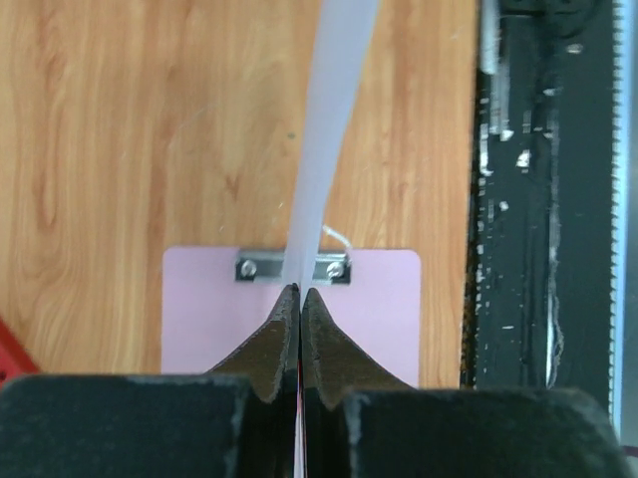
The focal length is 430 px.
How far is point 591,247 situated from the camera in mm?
378

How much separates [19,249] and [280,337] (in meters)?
0.36

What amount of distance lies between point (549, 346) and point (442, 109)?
22.4 centimetres

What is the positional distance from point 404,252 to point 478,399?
342 millimetres

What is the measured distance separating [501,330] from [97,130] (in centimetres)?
38.6

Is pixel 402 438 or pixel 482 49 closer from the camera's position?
pixel 402 438

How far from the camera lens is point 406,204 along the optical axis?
0.37m

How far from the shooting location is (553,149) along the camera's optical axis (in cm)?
37.8

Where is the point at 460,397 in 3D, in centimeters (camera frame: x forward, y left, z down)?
(3.4, -1.1, 1.2)

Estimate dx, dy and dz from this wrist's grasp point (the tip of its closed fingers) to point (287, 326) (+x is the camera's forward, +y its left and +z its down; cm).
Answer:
(-4.7, 0.1, 0.2)

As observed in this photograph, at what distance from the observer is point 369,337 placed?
0.37 meters

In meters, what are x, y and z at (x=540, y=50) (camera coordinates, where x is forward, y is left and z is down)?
(0.381, -0.193, -0.165)

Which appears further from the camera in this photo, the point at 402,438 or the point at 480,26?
the point at 480,26

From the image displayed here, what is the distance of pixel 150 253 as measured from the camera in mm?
359

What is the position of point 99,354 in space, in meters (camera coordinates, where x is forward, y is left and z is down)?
(0.355, 0.186, 0.097)

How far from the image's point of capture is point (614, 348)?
377 millimetres

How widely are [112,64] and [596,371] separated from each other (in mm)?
494

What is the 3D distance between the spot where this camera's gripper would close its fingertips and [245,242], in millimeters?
223

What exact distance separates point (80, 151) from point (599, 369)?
483mm

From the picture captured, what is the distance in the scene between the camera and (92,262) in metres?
0.36

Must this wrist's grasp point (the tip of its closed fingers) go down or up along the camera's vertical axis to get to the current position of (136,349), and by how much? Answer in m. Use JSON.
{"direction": "down", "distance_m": 0.074}

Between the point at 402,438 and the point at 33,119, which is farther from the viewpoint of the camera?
the point at 33,119

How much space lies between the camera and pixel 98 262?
35.6cm

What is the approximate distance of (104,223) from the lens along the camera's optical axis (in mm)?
357

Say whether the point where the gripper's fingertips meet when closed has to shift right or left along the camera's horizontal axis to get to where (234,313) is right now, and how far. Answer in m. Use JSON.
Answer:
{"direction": "left", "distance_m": 0.065}
